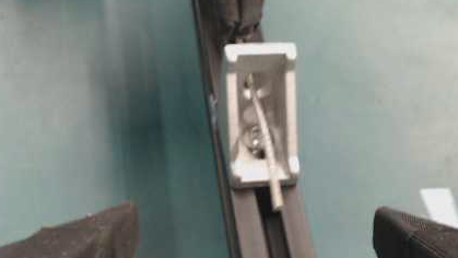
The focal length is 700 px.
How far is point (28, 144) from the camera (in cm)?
23.3
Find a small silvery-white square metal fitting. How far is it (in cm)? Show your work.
Position in the image: (268, 63)
Endpoints: (255, 42), (260, 185)
Size in the image = sqrt((260 - 255)^2 + (185 - 42)^2) = 143 px
Actual size: about 3.8 cm
Distance from the camera = focal length * actual size / size in the image = 700 * 3.8 / 143 = 18.6 cm
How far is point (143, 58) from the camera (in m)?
0.26
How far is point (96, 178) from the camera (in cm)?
22.8
